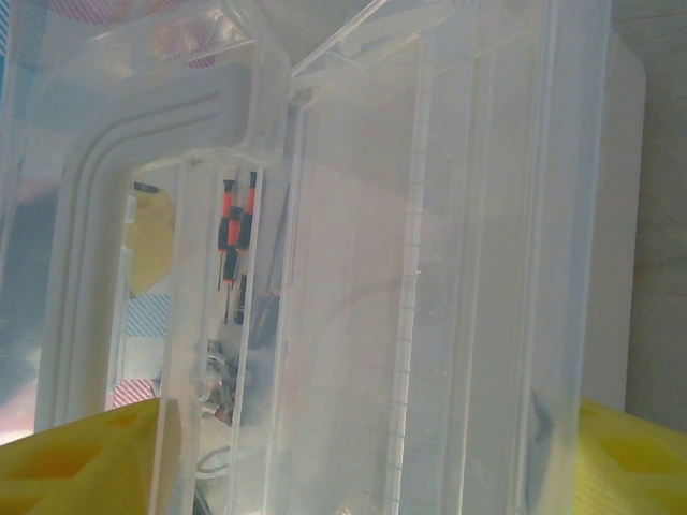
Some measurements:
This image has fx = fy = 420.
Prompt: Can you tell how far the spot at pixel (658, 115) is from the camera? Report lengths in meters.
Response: 0.166 meters.

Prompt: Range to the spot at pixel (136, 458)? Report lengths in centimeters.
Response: 6.8 centimeters.

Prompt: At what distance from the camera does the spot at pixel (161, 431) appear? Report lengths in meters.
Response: 0.074 meters.

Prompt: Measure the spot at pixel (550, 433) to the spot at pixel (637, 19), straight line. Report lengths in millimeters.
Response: 192 millimeters.

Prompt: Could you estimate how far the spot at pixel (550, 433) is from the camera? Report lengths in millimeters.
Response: 70 millimeters.

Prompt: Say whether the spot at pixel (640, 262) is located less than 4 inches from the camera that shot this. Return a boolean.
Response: False

